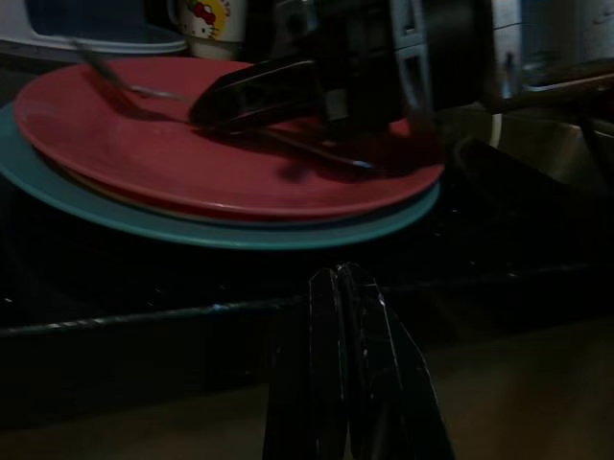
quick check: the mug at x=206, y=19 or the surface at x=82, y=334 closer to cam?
surface at x=82, y=334
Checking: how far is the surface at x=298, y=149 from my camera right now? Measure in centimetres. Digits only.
22.0
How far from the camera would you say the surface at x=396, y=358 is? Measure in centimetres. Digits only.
6.9
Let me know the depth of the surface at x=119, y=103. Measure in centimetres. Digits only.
21.5
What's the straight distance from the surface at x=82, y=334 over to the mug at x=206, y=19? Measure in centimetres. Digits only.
42.6
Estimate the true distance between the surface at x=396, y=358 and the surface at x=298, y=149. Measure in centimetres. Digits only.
16.7
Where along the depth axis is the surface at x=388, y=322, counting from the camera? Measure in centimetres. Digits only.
7.7
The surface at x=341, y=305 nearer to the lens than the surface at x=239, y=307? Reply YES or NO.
YES.
